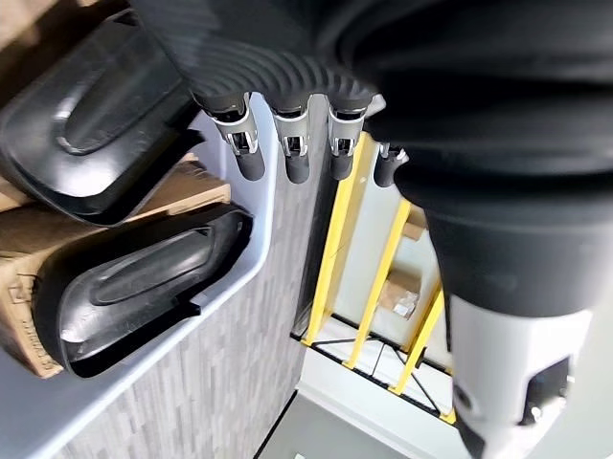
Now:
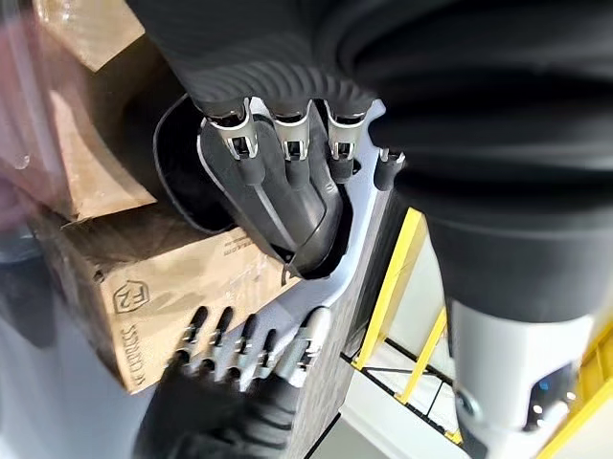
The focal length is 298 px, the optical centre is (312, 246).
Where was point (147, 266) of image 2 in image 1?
[43, 262]
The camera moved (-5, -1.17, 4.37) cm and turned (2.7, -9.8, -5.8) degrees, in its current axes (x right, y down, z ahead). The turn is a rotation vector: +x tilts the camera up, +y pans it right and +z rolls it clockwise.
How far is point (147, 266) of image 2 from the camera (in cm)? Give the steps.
Match in image 1: (43, 262)
Lens distortion: small
Without the rotation = (43, 262) rotated by (-2.7, 9.8, 5.8) degrees = (123, 252)
Parallax in x = 123 - 147 = -24 px
Pixels from centre = 123 - 312 = -189 px
Depth = (focal length × move right - pixels from centre × move ahead) / parallax = (298 × (-5) - (-189) × 4.37) / (-24) = (-1490 - (-825.93)) / (-24) = -664.07 / (-24) = 27.7 cm
